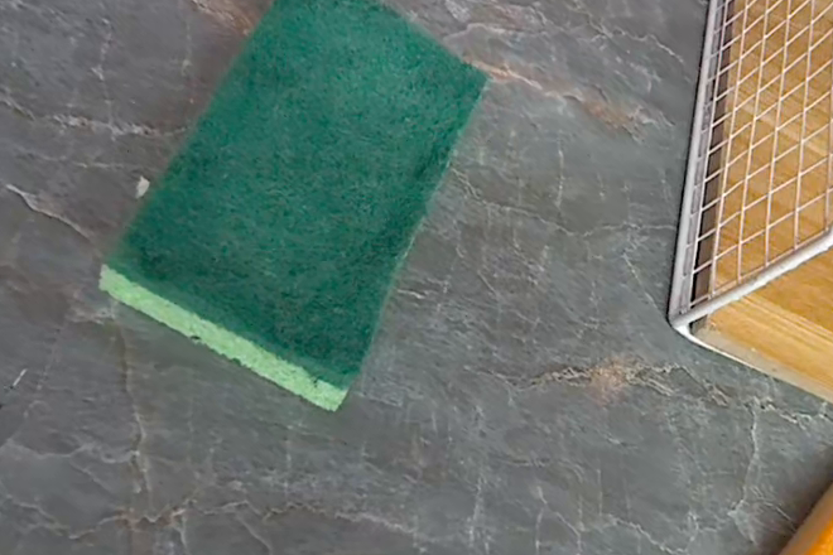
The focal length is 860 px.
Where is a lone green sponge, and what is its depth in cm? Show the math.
Position in the image: (301, 178)
Opposite edges: (213, 350), (409, 22)
Size in the image = √((409 − 213)² + (350 − 22)²) = 382 px
True size ≈ 11.6 cm
Depth = focal length × true size ÷ size in the image = 860 × 11.6 ÷ 382 = 26.1 cm
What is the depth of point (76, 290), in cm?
22.5
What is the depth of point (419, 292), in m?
0.269
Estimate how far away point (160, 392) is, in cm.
22.6
